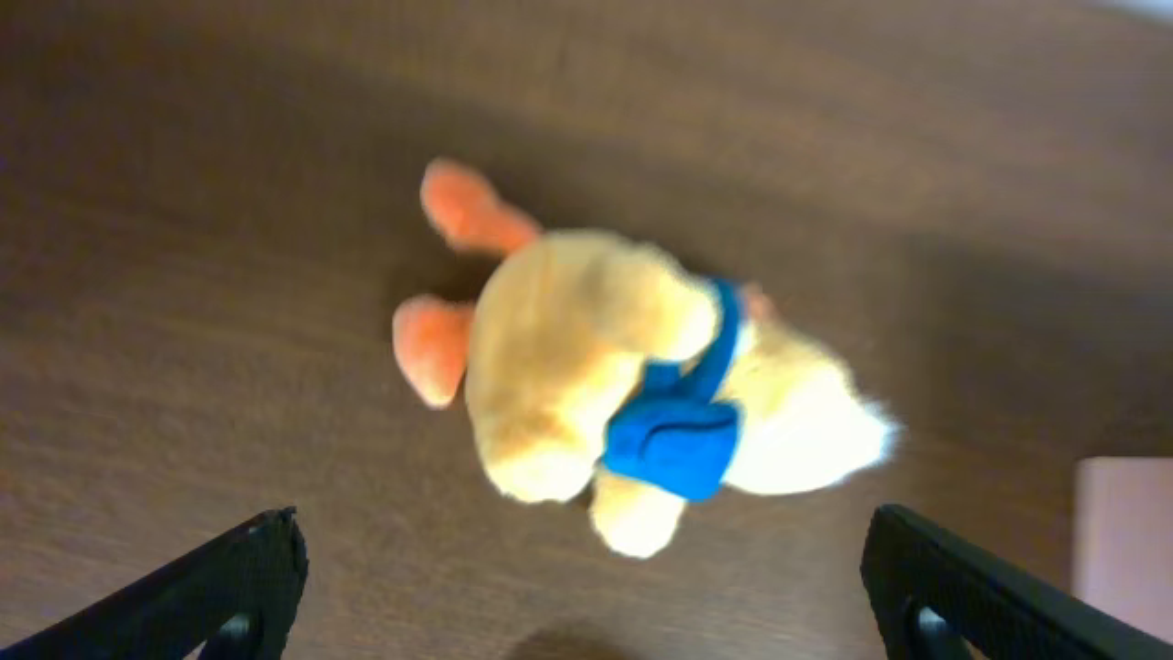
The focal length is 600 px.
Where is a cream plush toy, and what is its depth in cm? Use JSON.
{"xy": [592, 318], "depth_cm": 14.4}
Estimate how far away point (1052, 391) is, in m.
0.232
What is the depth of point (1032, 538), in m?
0.219
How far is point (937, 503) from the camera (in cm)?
21.6
